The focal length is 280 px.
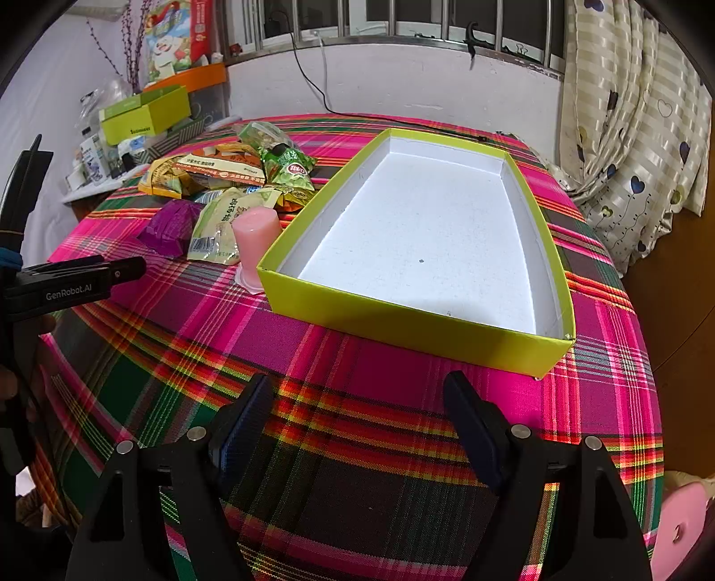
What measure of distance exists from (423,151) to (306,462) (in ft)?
1.101

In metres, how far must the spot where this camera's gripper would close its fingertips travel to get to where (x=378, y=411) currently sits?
0.021

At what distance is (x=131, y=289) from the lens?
0.166 m

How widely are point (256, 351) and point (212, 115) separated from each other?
917mm

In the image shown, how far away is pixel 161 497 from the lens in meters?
0.078

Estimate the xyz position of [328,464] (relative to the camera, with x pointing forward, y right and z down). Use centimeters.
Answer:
(9.8, -1.1, 6.5)

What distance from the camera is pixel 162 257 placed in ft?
0.619

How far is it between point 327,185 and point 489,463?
0.180 meters

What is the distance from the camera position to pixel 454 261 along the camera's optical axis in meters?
0.169

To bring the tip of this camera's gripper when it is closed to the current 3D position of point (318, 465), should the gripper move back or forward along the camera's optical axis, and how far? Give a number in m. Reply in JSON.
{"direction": "back", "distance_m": 0.032}

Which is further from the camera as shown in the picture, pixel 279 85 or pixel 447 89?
pixel 279 85

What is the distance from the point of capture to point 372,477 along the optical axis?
9.4cm

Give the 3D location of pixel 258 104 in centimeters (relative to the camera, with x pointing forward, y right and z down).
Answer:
(68.0, -31.8, -65.1)

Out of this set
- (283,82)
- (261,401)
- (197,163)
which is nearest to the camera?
(261,401)

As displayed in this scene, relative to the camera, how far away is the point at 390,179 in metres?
0.250

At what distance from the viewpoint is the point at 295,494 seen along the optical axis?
8.8cm

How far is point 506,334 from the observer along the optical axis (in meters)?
0.097

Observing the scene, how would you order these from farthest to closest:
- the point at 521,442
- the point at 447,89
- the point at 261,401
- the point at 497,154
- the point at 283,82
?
the point at 283,82
the point at 447,89
the point at 497,154
the point at 261,401
the point at 521,442

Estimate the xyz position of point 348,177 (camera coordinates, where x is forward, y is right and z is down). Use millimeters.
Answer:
(206, -7, -102)

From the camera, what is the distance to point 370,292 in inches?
6.08

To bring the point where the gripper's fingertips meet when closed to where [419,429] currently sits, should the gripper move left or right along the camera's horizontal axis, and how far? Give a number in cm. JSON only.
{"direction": "right", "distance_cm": 2.6}

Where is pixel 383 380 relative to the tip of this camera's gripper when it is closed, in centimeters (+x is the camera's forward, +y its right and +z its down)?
(-0.7, 1.1, -0.2)

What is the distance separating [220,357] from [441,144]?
0.319m

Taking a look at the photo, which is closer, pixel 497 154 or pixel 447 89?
pixel 497 154

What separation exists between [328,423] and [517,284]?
0.140 meters

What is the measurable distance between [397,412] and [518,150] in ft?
1.687

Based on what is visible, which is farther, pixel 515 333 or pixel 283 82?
pixel 283 82
